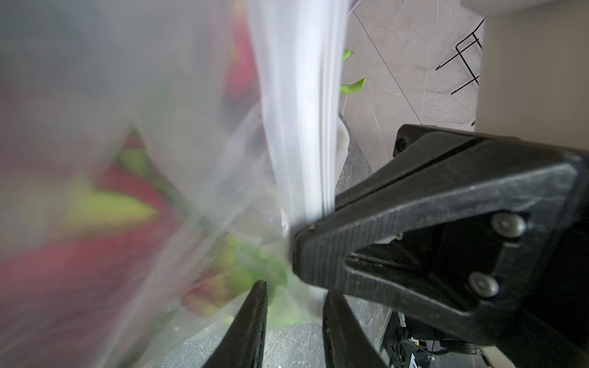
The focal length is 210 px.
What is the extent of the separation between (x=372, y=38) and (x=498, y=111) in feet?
2.40

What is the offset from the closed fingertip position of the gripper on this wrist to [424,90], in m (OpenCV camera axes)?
(0.397, -0.293, 0.529)

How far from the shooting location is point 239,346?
0.06 meters

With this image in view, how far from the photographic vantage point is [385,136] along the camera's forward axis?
0.73 m

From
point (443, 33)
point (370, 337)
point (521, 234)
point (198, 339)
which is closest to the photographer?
point (521, 234)

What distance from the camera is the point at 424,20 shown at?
58.5 cm

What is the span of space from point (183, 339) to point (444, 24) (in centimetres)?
83.1

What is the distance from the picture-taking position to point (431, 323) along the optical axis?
0.07m

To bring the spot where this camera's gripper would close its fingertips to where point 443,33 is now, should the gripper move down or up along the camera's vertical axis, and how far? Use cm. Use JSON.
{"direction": "up", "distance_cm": 41.9}

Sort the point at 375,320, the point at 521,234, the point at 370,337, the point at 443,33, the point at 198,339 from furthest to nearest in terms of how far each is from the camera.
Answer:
the point at 443,33 → the point at 375,320 → the point at 370,337 → the point at 198,339 → the point at 521,234

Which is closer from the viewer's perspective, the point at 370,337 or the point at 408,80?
the point at 370,337

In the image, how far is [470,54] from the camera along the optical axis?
541mm

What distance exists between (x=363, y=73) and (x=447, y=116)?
11.57 inches

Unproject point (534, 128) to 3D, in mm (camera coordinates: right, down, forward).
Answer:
(91, -17, 78)

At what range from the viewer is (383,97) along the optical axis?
27.63 inches

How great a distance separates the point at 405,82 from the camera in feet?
2.14

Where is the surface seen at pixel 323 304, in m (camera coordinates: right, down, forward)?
(0.012, 0.046, 0.080)

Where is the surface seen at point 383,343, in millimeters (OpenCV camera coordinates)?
(175, 305, 400)

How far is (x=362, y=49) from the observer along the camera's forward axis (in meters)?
0.71

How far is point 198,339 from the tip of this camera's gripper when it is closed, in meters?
0.19

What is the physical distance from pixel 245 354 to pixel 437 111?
74.9 centimetres

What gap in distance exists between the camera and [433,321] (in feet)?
0.22

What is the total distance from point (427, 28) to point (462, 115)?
0.25 meters

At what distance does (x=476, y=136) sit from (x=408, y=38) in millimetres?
718

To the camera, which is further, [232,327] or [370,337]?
[370,337]

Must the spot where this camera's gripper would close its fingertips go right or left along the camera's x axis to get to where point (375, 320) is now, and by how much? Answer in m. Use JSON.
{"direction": "right", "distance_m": 0.164}

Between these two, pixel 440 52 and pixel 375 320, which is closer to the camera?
pixel 375 320
